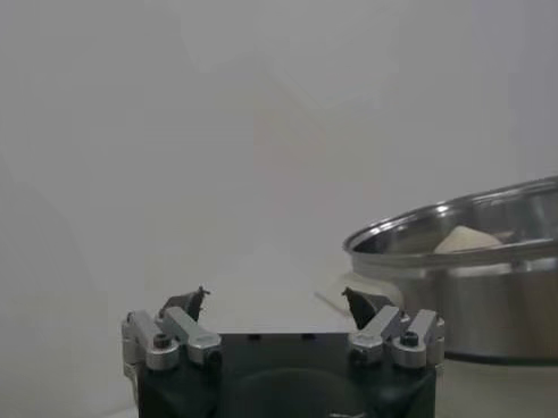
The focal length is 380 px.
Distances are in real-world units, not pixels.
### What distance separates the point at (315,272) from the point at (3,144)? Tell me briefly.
Around 595 millimetres.

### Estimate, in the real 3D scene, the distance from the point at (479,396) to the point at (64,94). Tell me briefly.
About 710 millimetres apart.

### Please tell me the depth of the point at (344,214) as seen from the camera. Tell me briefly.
Roughly 699 millimetres from the viewpoint.

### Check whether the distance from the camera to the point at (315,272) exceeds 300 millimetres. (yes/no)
Yes

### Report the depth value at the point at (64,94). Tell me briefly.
628 millimetres, roughly.

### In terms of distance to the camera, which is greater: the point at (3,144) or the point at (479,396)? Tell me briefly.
The point at (3,144).

